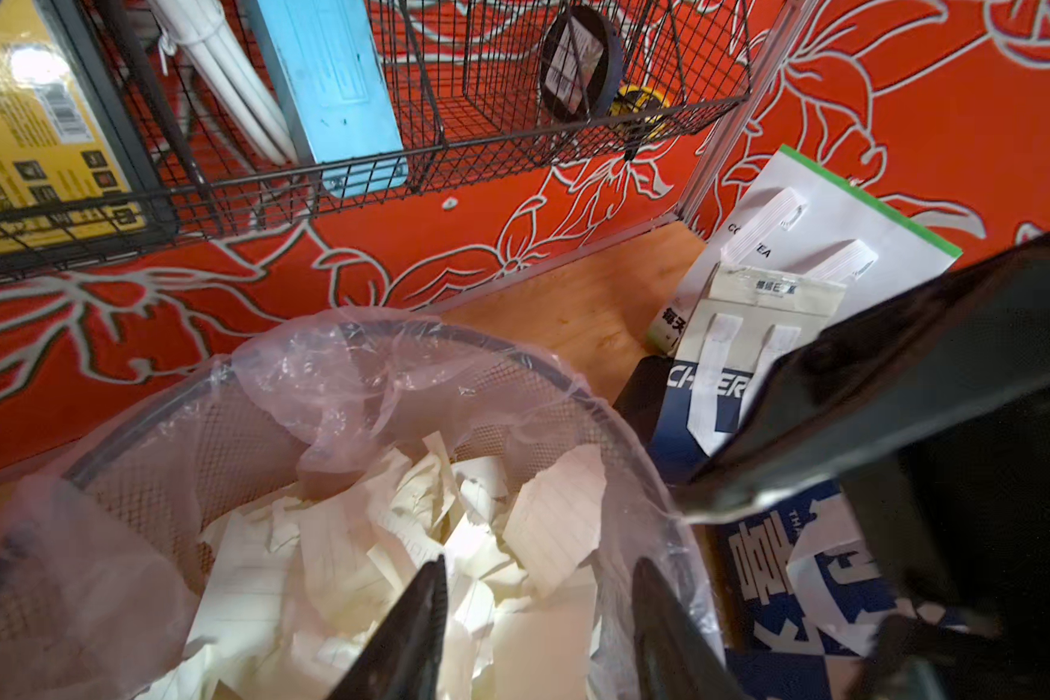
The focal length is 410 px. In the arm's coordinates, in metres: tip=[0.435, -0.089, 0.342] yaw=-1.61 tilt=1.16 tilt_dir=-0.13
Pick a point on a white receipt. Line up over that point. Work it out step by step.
White receipt: at (553, 522)
Going straight down, the gripper lands at: (489, 636)
Error right in the picture ≈ 0.028 m
Error up in the picture ≈ 0.045 m
Picture right, in the arm's axes = (cos(yaw), sin(yaw)) = (cos(-1.61), sin(-1.61)) = (-0.039, -0.999)
Picture up, in the arm's axes = (-sin(yaw), cos(yaw)) = (0.999, -0.039)
Move = error right × picture right + error up × picture up = 0.028 × (-0.039, -0.999) + 0.045 × (0.999, -0.039) = (0.044, -0.030) m
Goal = tip + move = (0.435, -0.089) + (0.044, -0.030) = (0.479, -0.119) m
Distance to move = √(0.044² + (-0.030)²) = 0.053 m
Lined up already (within 0.02 m)? 0.053 ≥ 0.02, so no
